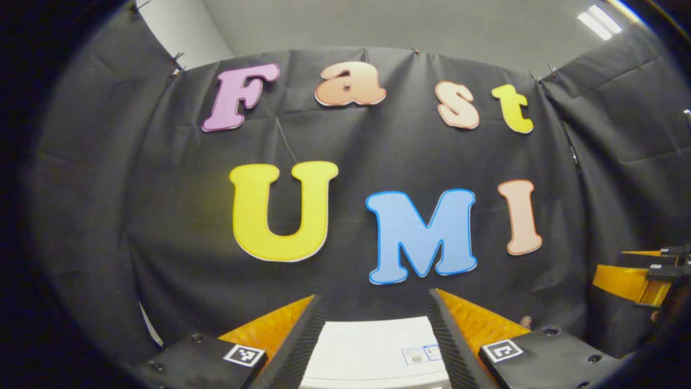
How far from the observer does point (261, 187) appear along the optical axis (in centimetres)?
64.9

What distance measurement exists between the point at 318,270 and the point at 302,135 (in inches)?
18.31

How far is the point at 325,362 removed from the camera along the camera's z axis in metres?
0.33

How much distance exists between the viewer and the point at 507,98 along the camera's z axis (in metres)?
0.75

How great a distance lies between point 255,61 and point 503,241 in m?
1.27

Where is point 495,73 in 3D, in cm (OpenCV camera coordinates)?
(71.8, -68.4, 79.3)

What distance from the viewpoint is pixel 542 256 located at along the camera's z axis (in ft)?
1.93

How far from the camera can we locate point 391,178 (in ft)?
2.20

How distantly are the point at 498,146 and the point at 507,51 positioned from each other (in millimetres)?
1593

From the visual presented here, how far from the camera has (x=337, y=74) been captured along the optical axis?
750mm

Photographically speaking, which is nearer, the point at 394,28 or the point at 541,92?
the point at 541,92

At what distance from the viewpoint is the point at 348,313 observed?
0.57 metres

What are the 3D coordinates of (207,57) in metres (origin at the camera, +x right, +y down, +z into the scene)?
(-1.314, -1.379, 1.422)

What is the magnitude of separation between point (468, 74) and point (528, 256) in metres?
0.91

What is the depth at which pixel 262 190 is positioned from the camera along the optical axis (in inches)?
25.46

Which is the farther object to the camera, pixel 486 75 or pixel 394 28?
pixel 394 28

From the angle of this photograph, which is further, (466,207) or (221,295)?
(466,207)

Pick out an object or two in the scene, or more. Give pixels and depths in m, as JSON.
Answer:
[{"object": "small blue-and-white sticker", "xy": [421, 354], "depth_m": 0.321}]
